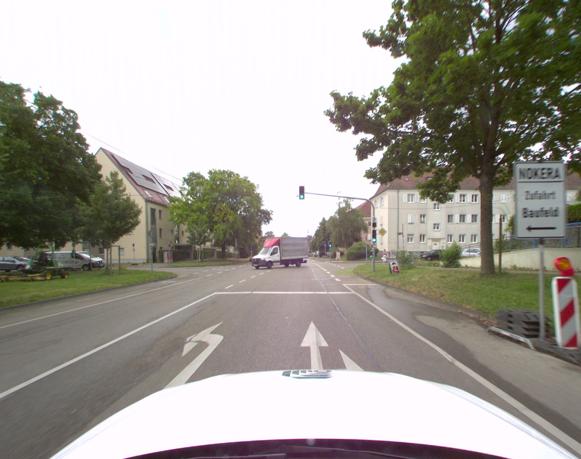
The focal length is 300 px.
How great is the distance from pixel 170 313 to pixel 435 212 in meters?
43.2

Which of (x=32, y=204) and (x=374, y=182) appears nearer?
(x=374, y=182)

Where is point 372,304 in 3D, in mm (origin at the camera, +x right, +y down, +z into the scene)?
(2577, 2305, 9114)

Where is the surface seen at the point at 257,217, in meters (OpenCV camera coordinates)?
(-5.16, -1.76, 49.88)

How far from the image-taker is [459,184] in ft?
42.9

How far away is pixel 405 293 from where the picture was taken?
11678 mm

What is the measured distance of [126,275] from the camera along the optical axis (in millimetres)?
19734

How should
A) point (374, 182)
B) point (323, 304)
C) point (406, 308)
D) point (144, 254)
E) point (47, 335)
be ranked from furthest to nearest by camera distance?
point (144, 254) → point (374, 182) → point (323, 304) → point (406, 308) → point (47, 335)

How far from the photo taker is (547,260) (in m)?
13.1

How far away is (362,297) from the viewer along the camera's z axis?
35.4 ft

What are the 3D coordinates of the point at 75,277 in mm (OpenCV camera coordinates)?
(-12994, 2914, 18757)

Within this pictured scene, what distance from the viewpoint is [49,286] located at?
13480mm

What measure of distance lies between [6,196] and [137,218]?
681cm

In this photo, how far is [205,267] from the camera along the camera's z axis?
33.6 meters

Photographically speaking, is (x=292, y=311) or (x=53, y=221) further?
(x=53, y=221)

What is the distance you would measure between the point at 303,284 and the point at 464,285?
764 cm

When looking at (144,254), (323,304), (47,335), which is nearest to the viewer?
(47,335)

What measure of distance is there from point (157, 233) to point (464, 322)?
151ft

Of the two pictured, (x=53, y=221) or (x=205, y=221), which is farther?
(x=205, y=221)

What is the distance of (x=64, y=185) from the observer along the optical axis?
23.3 meters

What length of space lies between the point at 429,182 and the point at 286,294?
813 cm

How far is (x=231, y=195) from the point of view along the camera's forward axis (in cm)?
4543

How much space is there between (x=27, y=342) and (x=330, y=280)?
13.8 m
